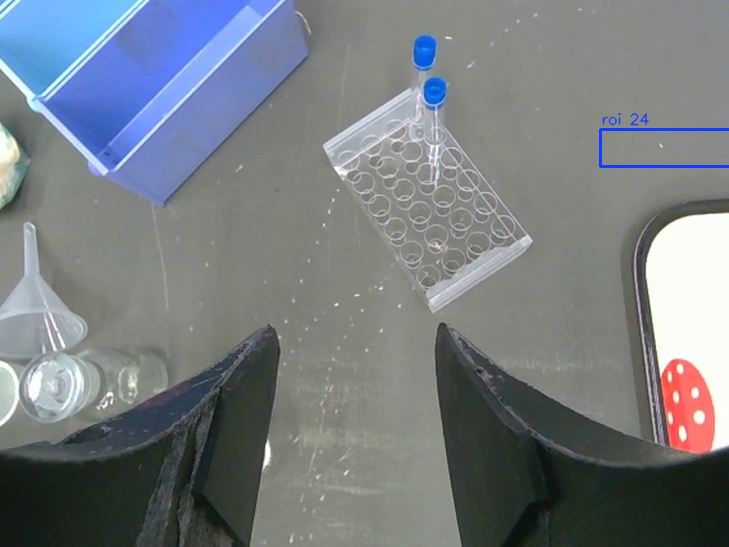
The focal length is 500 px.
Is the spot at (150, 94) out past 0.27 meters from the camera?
yes
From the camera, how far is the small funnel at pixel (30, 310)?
roughly 0.331 meters
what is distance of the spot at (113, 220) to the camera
roughly 0.386 meters
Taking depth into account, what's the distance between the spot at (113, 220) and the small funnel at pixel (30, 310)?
roughly 0.090 meters
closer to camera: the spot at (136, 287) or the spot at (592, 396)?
the spot at (592, 396)
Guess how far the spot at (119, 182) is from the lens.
roughly 0.324 meters
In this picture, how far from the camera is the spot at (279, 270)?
roughly 0.363 meters
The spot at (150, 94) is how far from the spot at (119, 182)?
roughly 0.104 meters
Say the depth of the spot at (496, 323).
roughly 0.338 meters
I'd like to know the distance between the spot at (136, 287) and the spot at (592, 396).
roughly 0.329 meters
